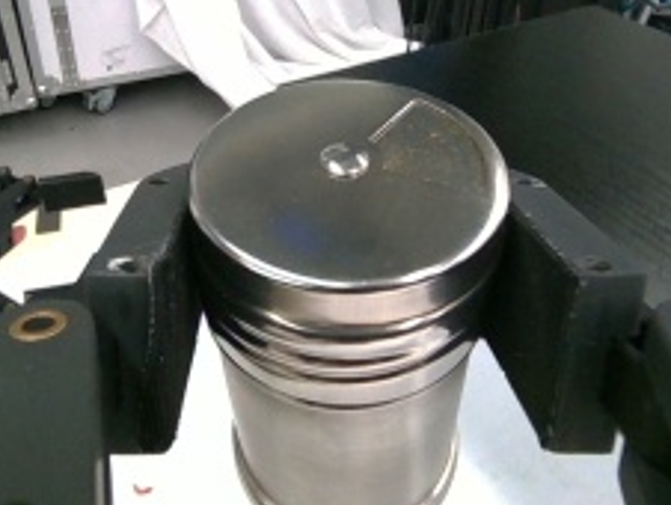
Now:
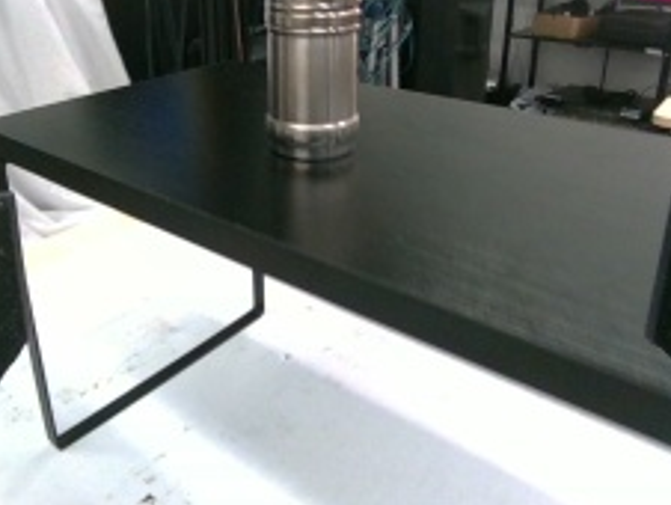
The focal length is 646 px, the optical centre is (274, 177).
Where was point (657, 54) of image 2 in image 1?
out of view
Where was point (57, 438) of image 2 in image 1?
hidden
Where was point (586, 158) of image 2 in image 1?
out of view
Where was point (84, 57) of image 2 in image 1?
out of view
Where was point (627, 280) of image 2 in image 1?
out of view
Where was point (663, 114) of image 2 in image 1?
out of view
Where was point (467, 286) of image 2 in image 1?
out of view
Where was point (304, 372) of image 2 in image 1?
hidden
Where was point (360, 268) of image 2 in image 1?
out of view
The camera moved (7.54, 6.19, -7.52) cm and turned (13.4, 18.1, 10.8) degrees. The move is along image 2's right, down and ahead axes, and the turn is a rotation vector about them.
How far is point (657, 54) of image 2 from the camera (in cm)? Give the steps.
Match in image 1: out of view, so can't triangulate
Estimated depth ~ 272.6 cm
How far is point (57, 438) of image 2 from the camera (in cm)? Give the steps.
Match in image 1: hidden, so can't triangulate
Estimated depth ~ 41.7 cm
